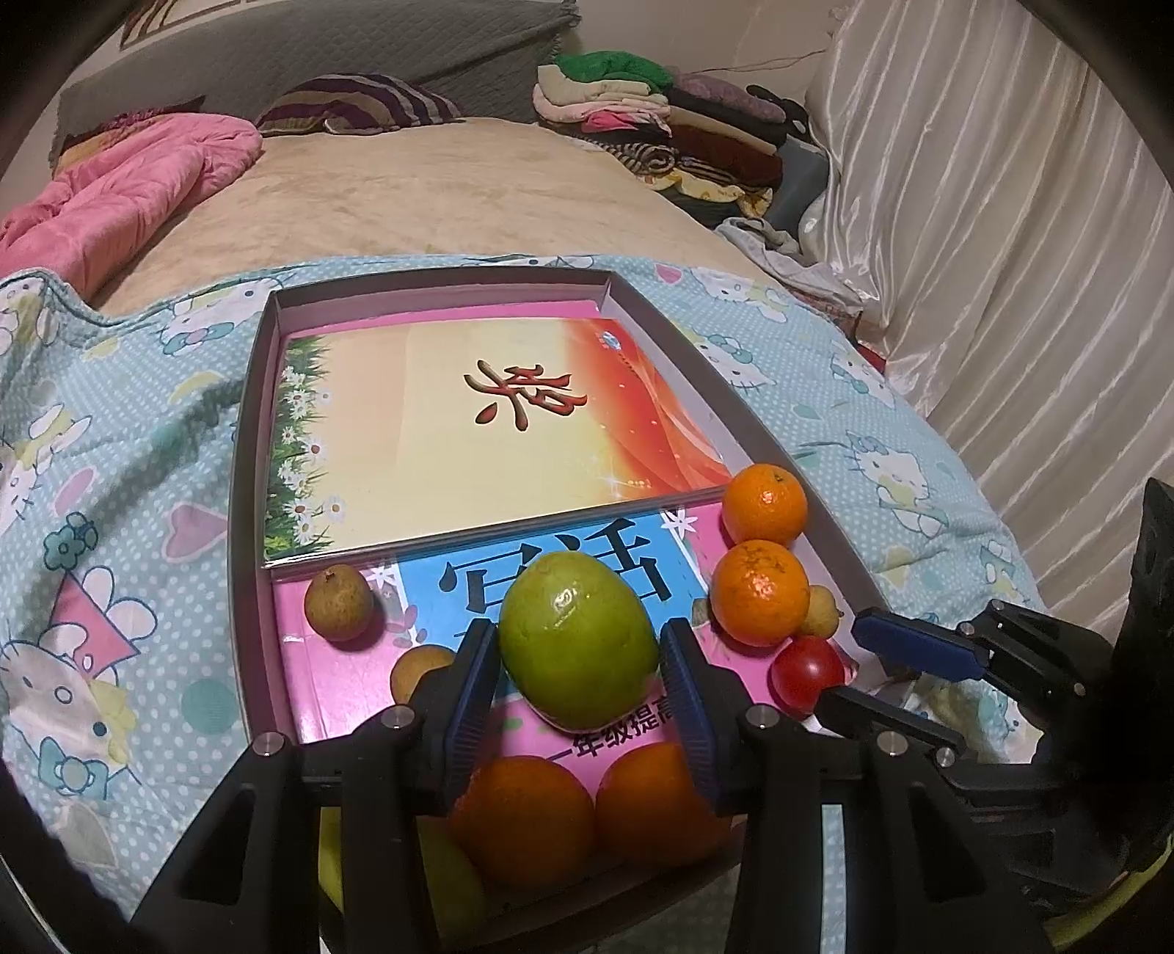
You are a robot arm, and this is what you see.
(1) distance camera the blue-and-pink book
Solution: around 12.5 cm
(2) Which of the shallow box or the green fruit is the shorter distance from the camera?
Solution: the green fruit
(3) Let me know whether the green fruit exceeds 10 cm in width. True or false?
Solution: false
